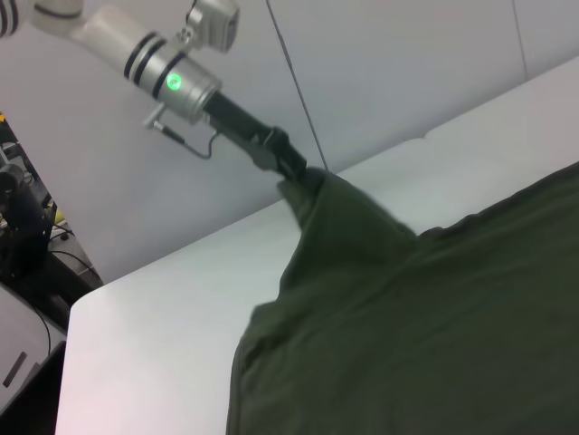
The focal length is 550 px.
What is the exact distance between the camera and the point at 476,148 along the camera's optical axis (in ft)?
2.51

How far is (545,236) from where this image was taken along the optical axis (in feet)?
1.70

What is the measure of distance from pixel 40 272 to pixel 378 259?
1352 millimetres

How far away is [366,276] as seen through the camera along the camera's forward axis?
546 millimetres

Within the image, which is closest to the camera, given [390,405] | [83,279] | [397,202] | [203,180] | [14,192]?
[390,405]

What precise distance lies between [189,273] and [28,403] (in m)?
0.24

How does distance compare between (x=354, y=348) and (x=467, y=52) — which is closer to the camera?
(x=354, y=348)

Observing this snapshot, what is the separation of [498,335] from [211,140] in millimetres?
518

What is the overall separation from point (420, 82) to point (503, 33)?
0.528 feet

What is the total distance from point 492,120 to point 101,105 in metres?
0.57

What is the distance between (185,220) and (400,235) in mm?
392

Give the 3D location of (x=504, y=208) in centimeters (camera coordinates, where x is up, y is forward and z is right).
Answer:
(1.1, 58.4, 22.2)

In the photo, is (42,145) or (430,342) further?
(42,145)

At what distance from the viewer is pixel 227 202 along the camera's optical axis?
2.830 ft

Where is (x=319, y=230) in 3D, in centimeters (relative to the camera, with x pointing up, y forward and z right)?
(-1.2, 58.7, 2.7)

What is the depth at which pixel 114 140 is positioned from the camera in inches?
30.92

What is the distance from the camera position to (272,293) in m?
0.62

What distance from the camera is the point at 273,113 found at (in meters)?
0.84

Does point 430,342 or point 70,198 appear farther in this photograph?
point 70,198

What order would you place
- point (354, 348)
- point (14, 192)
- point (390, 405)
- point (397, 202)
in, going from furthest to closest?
1. point (14, 192)
2. point (397, 202)
3. point (354, 348)
4. point (390, 405)

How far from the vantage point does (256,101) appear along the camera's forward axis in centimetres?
82.5

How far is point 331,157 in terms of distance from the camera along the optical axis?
2.911ft

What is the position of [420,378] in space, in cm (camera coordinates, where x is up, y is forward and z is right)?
(-11.9, 41.4, 9.4)
